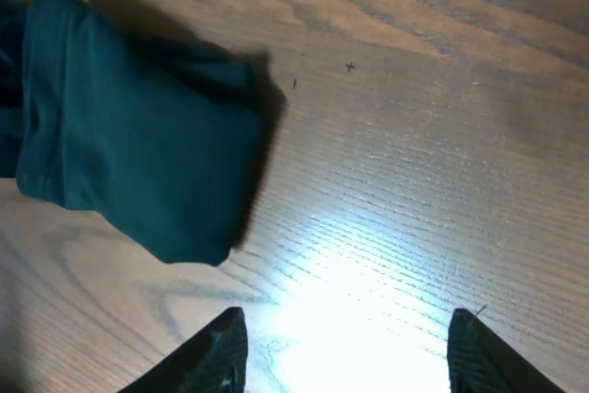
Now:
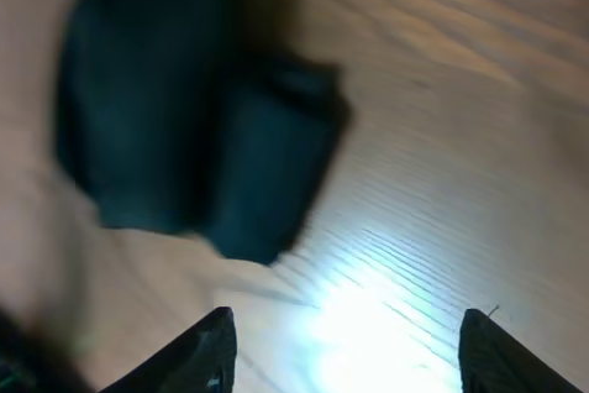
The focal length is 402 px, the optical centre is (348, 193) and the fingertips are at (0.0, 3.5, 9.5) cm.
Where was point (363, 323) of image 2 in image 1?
[323, 312]
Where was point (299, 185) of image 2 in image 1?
[238, 180]
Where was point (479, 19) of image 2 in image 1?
out of view
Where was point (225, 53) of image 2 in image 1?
[137, 50]
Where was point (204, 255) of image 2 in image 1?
[150, 262]
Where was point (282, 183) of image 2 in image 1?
[219, 180]
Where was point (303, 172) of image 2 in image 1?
[239, 166]
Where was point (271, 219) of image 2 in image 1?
[213, 217]
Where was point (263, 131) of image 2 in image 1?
[191, 128]
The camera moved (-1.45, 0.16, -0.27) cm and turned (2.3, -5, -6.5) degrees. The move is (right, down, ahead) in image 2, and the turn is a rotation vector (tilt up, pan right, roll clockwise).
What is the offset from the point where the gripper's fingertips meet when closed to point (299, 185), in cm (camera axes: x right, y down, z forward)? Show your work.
Same point in image 1: (238, 180)
Lens distortion: small
Corrected for the turn = (238, 180) rotated by (-2.3, 5, 6.5) degrees = (276, 186)
Shift in x = 276 − 299 = -23 px
Pixels from centre = 276 − 348 = -72 px
Depth = (focal length × move right − pixels from centre × move ahead) / shift = (402 × (-1.45) − (-72) × (-0.27)) / (-23) = (-582.9 − 19.44) / (-23) = -602.34 / (-23) = 26.2 cm
Right of the camera = (x − centre x) × depth / focal length = (299 − 348) × 26.2 / 402 = -3.2 cm
Down from the camera = (y − centre y) × depth / focal length = (185 − 193) × 26.2 / 402 = -0.5 cm
Offset = (right, down, depth) − fingertips = (-3.2, -0.5, 26.2) − (0.0, 3.5, 9.5) = (-3.2, -4.0, 16.7) cm
If I closed now, would that point be between the fingertips? no
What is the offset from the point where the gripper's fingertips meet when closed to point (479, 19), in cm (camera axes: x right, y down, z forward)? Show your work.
Same point in image 1: out of view, so can't triangulate
Depth by eye ≈ 23.2 cm
Right of the camera = (x − centre x) × depth / focal length = (479 − 348) × 23.2 / 402 = 7.6 cm
Down from the camera = (y − centre y) × depth / focal length = (19 − 193) × 23.2 / 402 = -10.0 cm
Offset = (right, down, depth) − fingertips = (7.6, -10.0, 23.2) − (0.0, 3.5, 9.5) = (7.6, -13.5, 13.7) cm
If I closed now, would that point be between the fingertips? no
